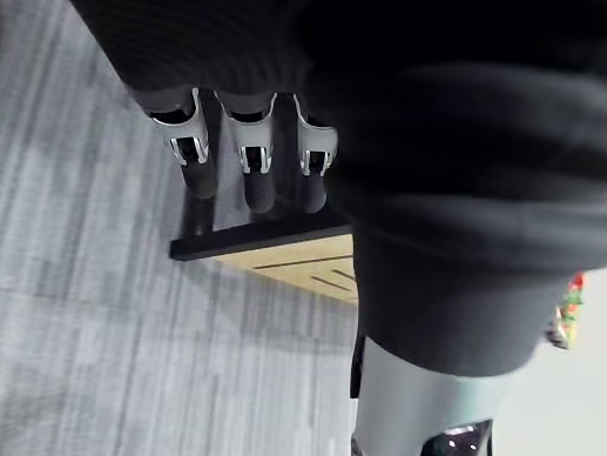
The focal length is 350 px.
For this image, determine the depth of the surface at (100, 236). [centimetres] A rough figure will do.
59 centimeters
So which is further, the surface at (112, 127) or the surface at (373, 153)?
The surface at (112, 127)
Could you estimate how far the surface at (21, 344) is from the camera? [centimetres] A rough figure will do.
50 centimeters
how far is the surface at (100, 236) from the surface at (134, 443) in real life
[centimetres] A rough figure will do.
34 centimeters
Between the surface at (373, 153) and the surface at (21, 344), what's the distance? [centimetres] A rough figure will do.
61 centimeters
Range to the surface at (430, 397)? [centimetres] A rough figure will do.
6 centimeters
How far into the scene is the surface at (134, 443), counting from the camera? [centimetres] A rough figure will do.
58 centimeters
Compute the depth of the surface at (128, 453) in camera coordinates. [centimetres] A rough figure will do.
57 centimeters
